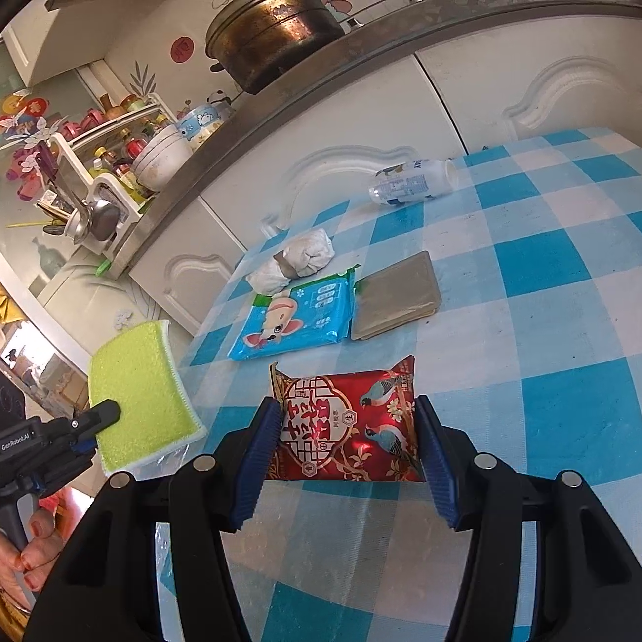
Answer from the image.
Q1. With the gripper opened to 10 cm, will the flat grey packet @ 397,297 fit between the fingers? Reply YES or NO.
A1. YES

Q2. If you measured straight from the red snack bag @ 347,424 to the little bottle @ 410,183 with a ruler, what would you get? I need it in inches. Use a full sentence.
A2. The straight-line distance between the red snack bag @ 347,424 and the little bottle @ 410,183 is 9.7 in.

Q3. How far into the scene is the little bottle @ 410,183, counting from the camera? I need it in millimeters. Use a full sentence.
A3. From the viewpoint of this photo, the little bottle @ 410,183 is 271 mm away.

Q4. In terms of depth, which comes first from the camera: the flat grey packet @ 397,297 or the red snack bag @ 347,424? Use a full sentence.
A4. Looking at the flat grey packet @ 397,297 and the red snack bag @ 347,424, the camera sits closer to the red snack bag.

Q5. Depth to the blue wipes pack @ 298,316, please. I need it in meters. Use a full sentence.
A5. Measured from the camera, the blue wipes pack @ 298,316 is 0.240 m away.

